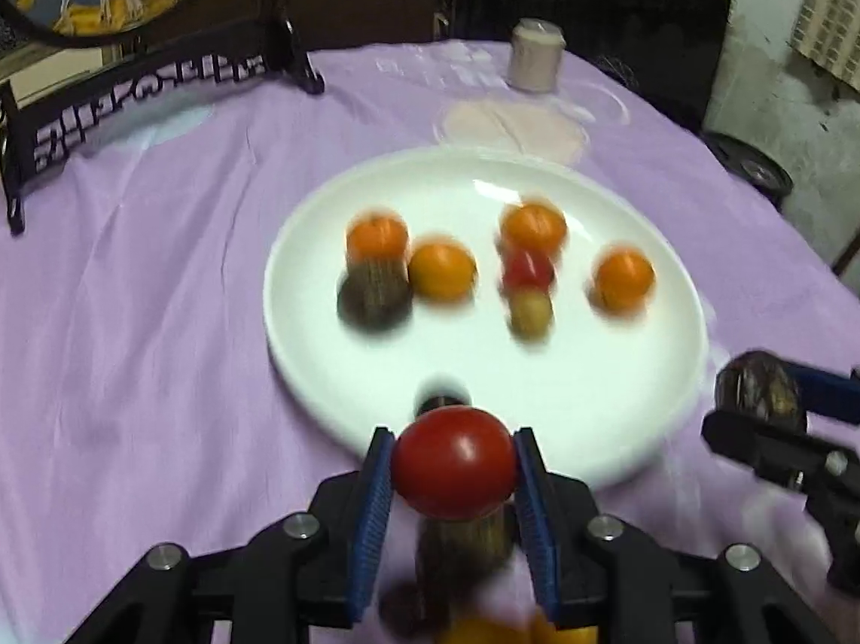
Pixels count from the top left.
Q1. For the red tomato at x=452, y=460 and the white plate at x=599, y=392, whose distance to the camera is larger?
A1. white plate

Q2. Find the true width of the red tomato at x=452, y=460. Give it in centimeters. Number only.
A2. 3.0

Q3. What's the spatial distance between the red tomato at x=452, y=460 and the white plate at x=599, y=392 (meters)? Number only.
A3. 0.160

